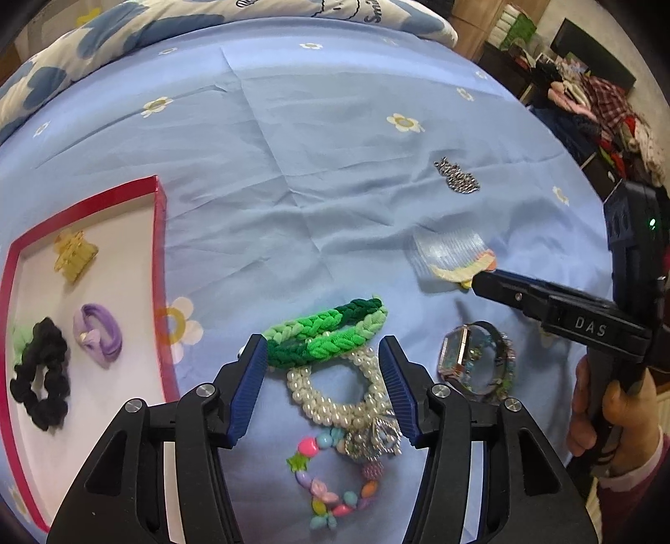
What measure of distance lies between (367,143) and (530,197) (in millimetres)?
230

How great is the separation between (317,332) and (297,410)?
0.05m

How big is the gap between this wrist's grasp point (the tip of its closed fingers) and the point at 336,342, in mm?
8

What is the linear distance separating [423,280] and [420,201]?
8.5cm

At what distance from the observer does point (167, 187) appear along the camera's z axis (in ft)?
0.61

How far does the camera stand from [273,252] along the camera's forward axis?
0.18m

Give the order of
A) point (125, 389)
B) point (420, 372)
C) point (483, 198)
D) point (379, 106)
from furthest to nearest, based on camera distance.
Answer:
1. point (379, 106)
2. point (483, 198)
3. point (125, 389)
4. point (420, 372)

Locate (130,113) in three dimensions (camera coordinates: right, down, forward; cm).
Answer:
(-26.3, -22.2, 22.5)

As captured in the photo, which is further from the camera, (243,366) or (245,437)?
(245,437)

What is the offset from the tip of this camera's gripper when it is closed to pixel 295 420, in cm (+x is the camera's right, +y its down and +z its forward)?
(-1.6, 4.8, 0.1)

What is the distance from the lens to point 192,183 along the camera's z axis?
0.19 meters

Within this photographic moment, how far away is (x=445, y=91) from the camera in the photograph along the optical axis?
0.37 meters

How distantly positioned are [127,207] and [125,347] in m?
0.12

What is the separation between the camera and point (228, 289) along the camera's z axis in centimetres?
16.1

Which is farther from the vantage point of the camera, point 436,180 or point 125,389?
point 436,180

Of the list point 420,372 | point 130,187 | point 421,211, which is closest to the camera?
point 420,372

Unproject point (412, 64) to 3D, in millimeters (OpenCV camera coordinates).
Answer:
(203, -482, 416)

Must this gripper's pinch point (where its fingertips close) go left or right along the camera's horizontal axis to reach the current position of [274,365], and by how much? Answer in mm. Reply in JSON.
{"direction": "left", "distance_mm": 25}

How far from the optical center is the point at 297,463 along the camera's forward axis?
11.8cm

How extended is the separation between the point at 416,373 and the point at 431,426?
2.5 cm

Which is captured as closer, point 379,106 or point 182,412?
point 182,412

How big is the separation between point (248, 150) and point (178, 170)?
0.07m

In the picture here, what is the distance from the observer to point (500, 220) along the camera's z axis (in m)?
0.23

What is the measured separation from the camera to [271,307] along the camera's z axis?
160 mm

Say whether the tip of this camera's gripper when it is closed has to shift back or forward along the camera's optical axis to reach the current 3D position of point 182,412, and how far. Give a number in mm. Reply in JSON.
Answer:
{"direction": "back", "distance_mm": 69}

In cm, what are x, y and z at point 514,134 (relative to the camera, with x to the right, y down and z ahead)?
(39.3, -29.2, 36.3)

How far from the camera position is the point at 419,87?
0.35m
